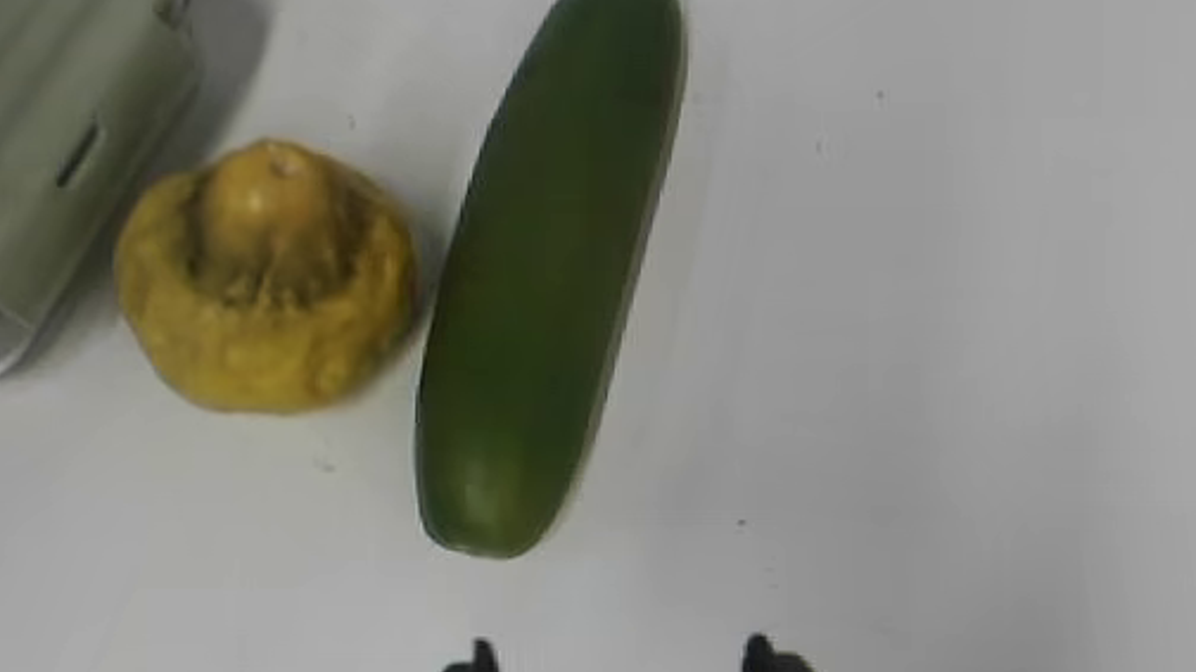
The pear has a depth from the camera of 27.4 cm.
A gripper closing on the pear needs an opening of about 7.3 cm.
